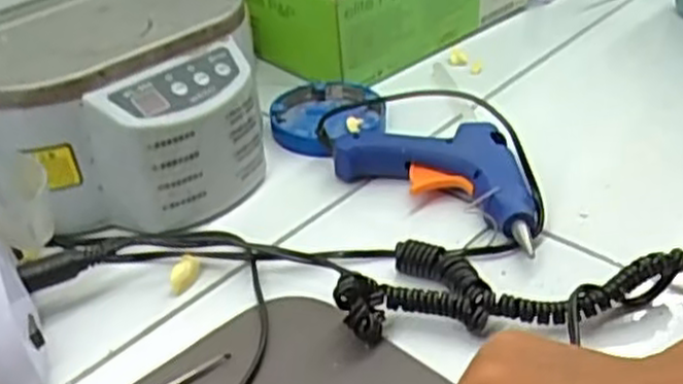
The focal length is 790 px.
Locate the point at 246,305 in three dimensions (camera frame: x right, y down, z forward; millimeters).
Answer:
(-48, 58, 399)

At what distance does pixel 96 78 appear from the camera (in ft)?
1.380

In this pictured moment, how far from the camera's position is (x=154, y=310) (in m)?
0.404

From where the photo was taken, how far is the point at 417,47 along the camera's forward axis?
0.618 meters

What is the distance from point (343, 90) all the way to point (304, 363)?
0.830 ft

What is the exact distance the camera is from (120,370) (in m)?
0.371

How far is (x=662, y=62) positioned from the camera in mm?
641

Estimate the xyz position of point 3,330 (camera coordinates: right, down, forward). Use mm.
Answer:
(-146, 60, 341)

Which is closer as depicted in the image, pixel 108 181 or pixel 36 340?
pixel 36 340

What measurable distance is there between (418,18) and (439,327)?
0.984ft

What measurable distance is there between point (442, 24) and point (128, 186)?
302mm

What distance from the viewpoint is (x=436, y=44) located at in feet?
2.076

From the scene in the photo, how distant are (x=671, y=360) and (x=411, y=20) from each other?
0.382m

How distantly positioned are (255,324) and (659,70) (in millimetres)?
426

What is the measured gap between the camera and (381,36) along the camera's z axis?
1.905ft

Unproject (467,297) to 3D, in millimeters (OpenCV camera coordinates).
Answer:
(60, 51, 375)

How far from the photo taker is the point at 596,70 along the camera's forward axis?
63.9cm

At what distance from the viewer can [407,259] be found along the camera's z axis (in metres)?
0.412

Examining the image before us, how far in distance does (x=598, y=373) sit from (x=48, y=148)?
30.1 cm

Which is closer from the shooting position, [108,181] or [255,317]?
[255,317]
